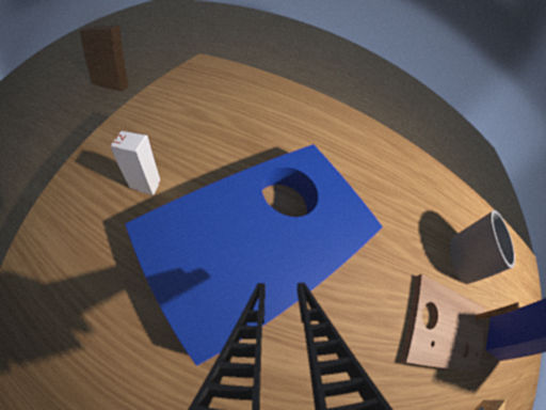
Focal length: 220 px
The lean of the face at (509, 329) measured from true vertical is 0 deg.
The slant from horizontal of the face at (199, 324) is 0 deg.
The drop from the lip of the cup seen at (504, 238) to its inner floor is 6.9cm.
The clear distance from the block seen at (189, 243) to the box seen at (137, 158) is 3.0cm.
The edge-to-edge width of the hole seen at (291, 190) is 4.8cm.
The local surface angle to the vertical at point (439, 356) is 90 deg.
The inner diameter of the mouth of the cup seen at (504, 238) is 7.3cm.
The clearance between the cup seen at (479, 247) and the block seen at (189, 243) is 15.3cm.
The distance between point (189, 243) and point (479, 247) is 31.1cm.
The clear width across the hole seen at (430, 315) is 3.1cm.
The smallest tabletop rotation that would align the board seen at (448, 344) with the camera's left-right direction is 23 deg.
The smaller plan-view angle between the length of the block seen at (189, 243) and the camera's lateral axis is 35 deg.
